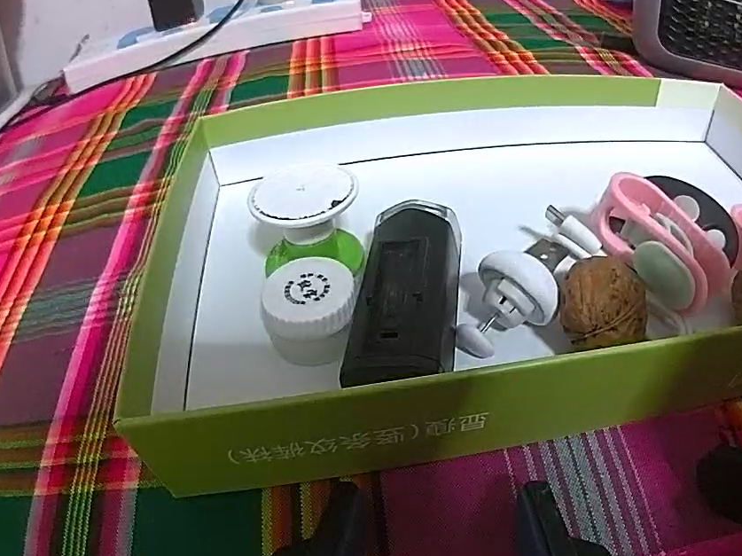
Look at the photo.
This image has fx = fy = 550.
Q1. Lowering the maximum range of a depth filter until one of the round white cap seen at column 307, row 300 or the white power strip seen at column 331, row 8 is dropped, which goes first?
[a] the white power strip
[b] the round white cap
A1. a

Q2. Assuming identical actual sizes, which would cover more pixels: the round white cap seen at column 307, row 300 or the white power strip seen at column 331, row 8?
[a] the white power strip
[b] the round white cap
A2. b

